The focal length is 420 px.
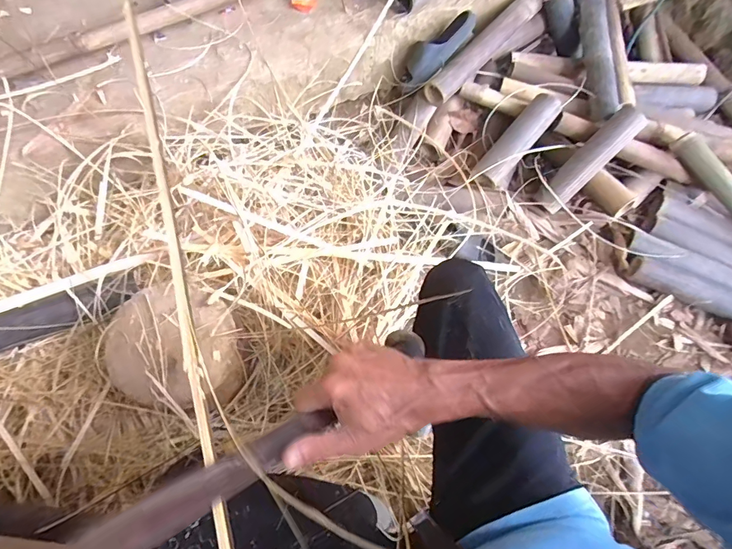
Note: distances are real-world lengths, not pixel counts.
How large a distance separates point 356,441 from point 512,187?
1073 millimetres

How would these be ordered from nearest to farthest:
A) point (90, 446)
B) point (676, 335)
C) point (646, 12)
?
1. point (90, 446)
2. point (676, 335)
3. point (646, 12)

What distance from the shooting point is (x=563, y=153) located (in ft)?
3.865

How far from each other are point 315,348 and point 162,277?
40.3 cm

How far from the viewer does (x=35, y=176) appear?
95.7cm

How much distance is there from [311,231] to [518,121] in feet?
2.071

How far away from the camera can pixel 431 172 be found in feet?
3.805

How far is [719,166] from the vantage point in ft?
3.820

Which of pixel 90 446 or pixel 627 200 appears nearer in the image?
pixel 90 446

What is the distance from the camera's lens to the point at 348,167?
1.106 meters

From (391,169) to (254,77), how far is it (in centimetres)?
41.6

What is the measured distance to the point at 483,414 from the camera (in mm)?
380

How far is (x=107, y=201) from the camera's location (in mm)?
1005

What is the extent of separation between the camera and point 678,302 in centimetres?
111.0

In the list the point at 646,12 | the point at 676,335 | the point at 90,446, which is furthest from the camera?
the point at 646,12

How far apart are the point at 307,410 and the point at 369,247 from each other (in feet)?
2.195

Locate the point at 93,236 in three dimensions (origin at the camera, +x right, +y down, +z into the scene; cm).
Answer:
(-65.7, -9.1, 101.1)

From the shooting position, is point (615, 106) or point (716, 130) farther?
point (716, 130)

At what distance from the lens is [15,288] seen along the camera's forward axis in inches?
38.22

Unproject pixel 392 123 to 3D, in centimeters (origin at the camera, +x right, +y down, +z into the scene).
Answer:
(7.5, -41.9, 116.3)

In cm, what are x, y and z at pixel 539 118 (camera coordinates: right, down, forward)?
(45.7, -41.1, 110.4)

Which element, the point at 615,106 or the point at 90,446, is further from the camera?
the point at 615,106

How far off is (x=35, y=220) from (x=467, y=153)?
43.73 inches
